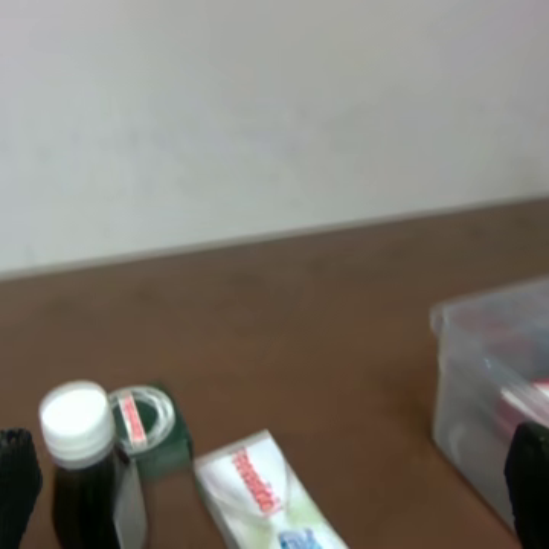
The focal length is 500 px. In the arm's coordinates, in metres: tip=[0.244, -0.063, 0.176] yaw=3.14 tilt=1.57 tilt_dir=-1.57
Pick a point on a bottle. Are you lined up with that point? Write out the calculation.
Bottle: pixel (98, 502)
Going straight down, the gripper lands: below the picture
Gap right in the picture ≈ -0.071 m
Gap up in the picture ≈ 0.081 m
Picture right, in the arm's axes = (cos(yaw), sin(yaw)) = (cos(3.14), sin(3.14)) = (-1.000, 0.002)
Picture up, in the arm's axes = (-sin(yaw), cos(yaw)) = (-0.002, -1.000)
Move = gap right × picture right + gap up × picture up = -0.071 × (-1.000, 0.002) + 0.081 × (-0.002, -1.000) = (0.071, -0.081) m
Target = tip + move = (0.244, -0.063) + (0.071, -0.081) = (0.315, -0.144) m
Length of the move = √(0.071² + (-0.081)²) = 0.108 m
Lined up (within 0.02 m)? 0.108 ≥ 0.02, so no
